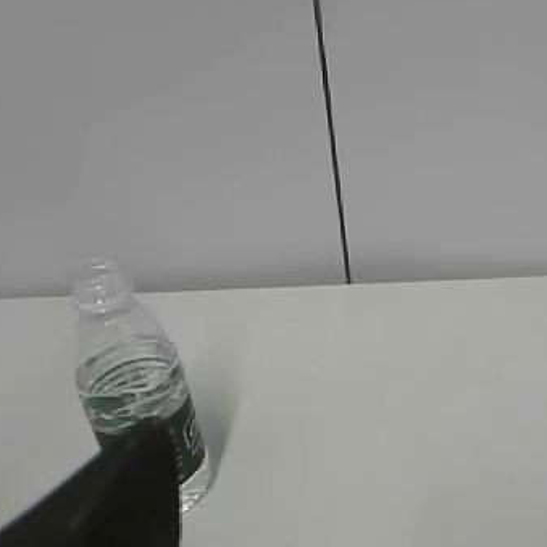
In which lateral direction, left or right, does the bottle at pixel 131,388 sit relative to the gripper?
Answer: Going by the photo, left.
How far must you still advance to be level with the bottle at pixel 131,388?
Answer: Around 11.6 inches forward.
